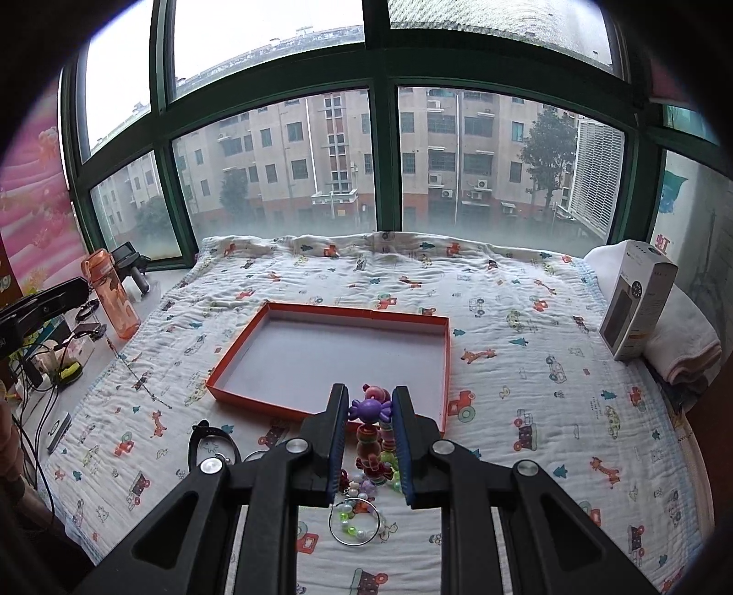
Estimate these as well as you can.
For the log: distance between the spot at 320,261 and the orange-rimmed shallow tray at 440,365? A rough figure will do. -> about 0.38m
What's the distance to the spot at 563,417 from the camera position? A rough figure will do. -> about 0.27m
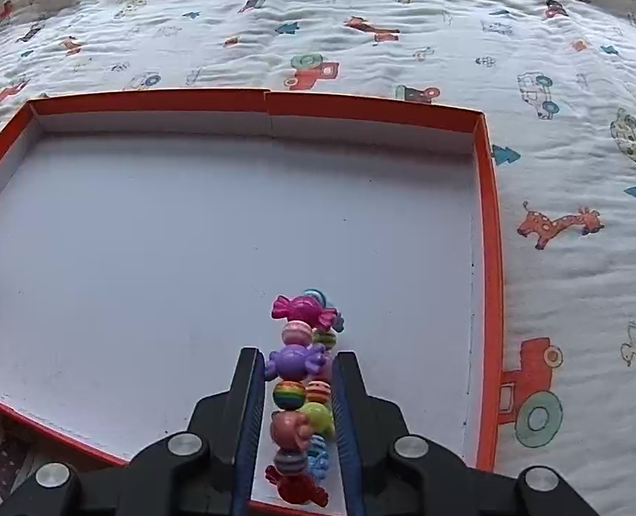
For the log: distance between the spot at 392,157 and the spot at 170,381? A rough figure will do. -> about 0.16m
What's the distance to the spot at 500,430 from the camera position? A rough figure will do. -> about 0.15m
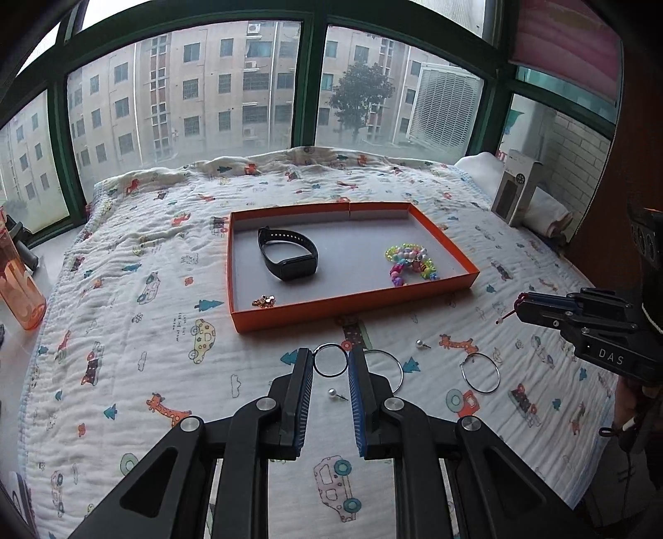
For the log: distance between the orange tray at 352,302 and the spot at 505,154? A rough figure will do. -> about 1.10m
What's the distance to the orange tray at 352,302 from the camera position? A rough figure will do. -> about 0.25m
